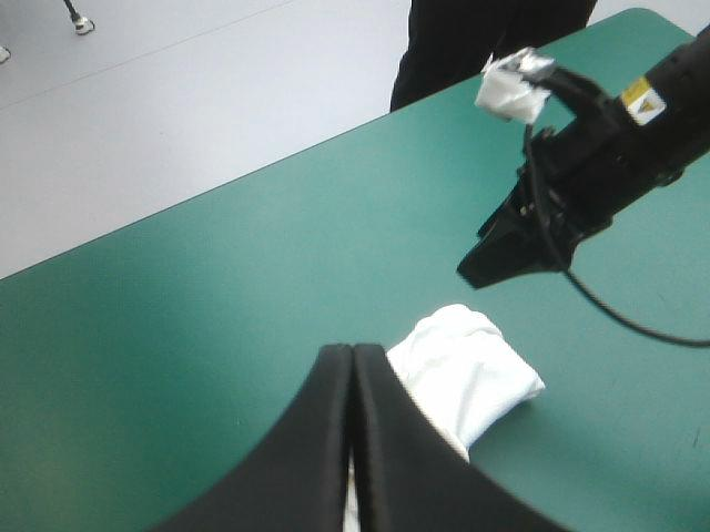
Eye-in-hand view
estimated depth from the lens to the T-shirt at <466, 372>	0.509 m.
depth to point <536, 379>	0.501 m.
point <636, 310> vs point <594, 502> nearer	Point <594, 502>.
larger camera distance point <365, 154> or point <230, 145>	Point <230, 145>.
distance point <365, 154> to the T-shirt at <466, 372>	0.325 m.
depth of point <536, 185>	0.367 m.
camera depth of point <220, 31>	2.101 m.
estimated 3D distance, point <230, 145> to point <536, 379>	1.424 m.
